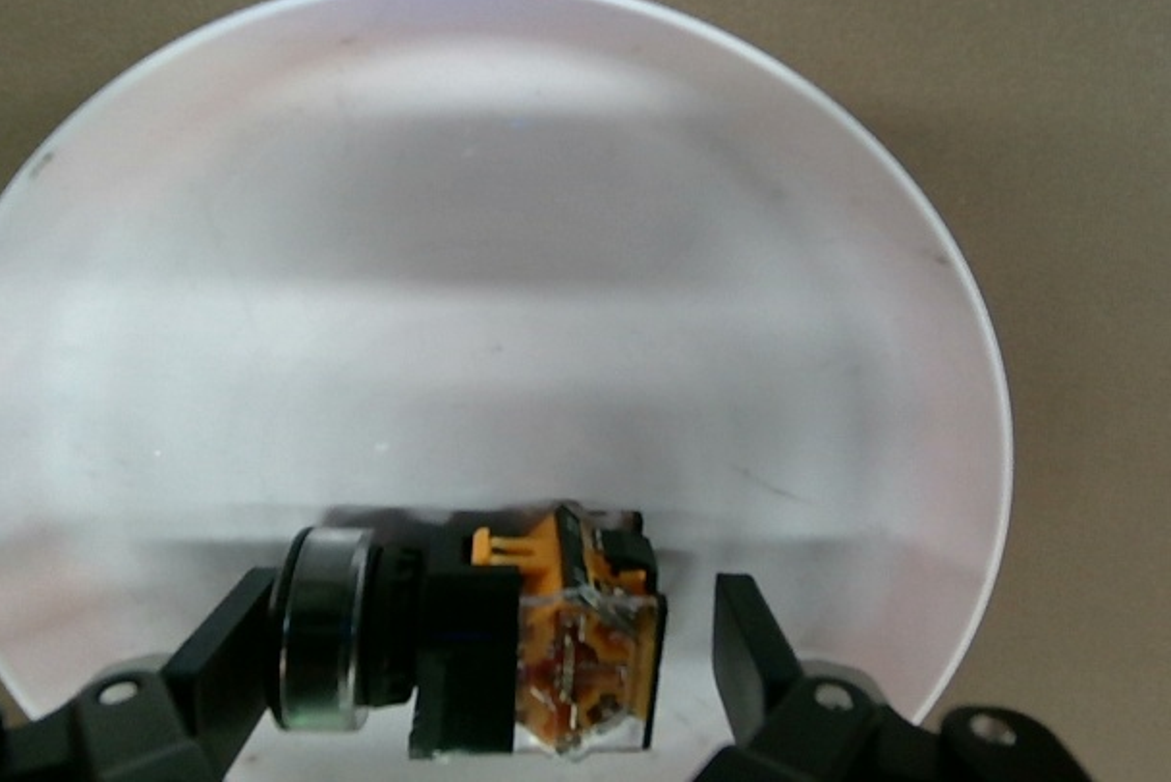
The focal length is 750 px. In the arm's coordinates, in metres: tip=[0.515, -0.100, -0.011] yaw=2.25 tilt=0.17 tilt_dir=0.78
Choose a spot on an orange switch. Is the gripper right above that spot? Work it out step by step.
Orange switch: at (514, 657)
Going straight down, the gripper lands at: (509, 593)
Gap right in the picture: about 0.003 m
Gap up in the picture: about 0.015 m, after correcting for the viewing angle (in raw pixels, the point is below the landing spot)
Picture right, in the arm's axes = (cos(yaw), sin(yaw)) = (cos(2.25), sin(2.25)) = (-0.628, 0.778)
Picture up, in the arm's axes = (-sin(yaw), cos(yaw)) = (-0.778, -0.628)
Move = gap right * picture right + gap up * picture up = 0.003 * (-0.628, 0.778) + 0.015 * (-0.778, -0.628) = (-0.014, -0.007) m
Target = tip + move = (0.515, -0.100) + (-0.014, -0.007) = (0.501, -0.107) m
Length of the move = sqrt((-0.014)^2 + (-0.007)^2) = 0.016 m
Lined up (within 0.02 m)? 0.016 < 0.02, so yes
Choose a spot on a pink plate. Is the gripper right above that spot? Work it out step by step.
Pink plate: at (475, 242)
Going straight down, the gripper lands at: (509, 593)
Gap right in the picture: about -0.004 m
Gap up in the picture: about 0.080 m
Picture right, in the arm's axes = (cos(yaw), sin(yaw)) = (cos(2.25), sin(2.25)) = (-0.628, 0.778)
Picture up, in the arm's axes = (-sin(yaw), cos(yaw)) = (-0.778, -0.628)
Move = gap right * picture right + gap up * picture up = -0.004 * (-0.628, 0.778) + 0.080 * (-0.778, -0.628) = (-0.060, -0.053) m
Target = tip + move = (0.515, -0.100) + (-0.060, -0.053) = (0.455, -0.153) m
Length of the move = sqrt((-0.060)^2 + (-0.053)^2) = 0.080 m
Lined up (within 0.02 m)? 0.080 >= 0.02, so no
